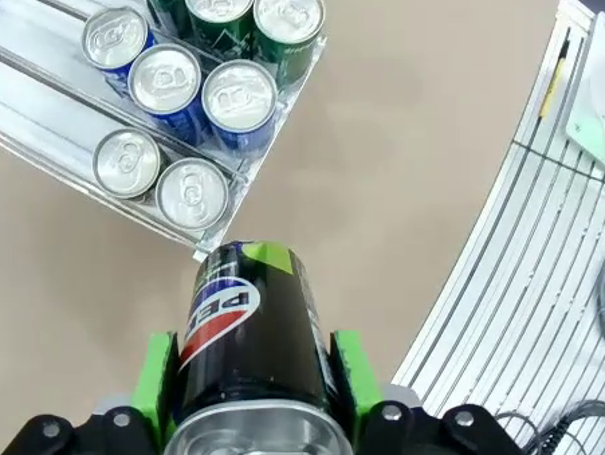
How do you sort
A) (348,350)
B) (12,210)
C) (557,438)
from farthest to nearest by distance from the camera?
(557,438)
(12,210)
(348,350)

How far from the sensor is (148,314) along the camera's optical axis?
45.2 centimetres

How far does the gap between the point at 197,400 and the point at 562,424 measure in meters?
0.714

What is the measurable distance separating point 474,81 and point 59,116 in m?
0.439

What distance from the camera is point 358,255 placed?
0.473m

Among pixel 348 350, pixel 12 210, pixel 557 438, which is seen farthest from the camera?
pixel 557 438

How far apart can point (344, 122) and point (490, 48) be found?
0.644 ft

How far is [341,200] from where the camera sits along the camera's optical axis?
1.546 ft

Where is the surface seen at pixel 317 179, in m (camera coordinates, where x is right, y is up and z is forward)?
(0.015, 0.047, 0.469)

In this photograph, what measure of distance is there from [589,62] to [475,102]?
0.326 metres

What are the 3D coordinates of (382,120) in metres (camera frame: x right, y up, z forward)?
(0.082, 0.107, 0.476)

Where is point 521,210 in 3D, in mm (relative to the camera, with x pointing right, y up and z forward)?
(308, 22, 634)

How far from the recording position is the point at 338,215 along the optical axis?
1.546ft

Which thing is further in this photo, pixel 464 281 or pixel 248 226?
pixel 464 281

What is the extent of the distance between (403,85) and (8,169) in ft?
1.386

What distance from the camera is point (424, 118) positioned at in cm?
48.1

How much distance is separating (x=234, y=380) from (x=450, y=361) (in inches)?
22.47

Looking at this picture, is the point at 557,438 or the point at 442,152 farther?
the point at 557,438

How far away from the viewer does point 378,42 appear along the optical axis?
18.74 inches

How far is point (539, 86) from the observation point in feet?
2.101

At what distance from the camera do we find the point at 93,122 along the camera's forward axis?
440 millimetres

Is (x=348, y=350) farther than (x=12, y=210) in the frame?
No

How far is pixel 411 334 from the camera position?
477 millimetres
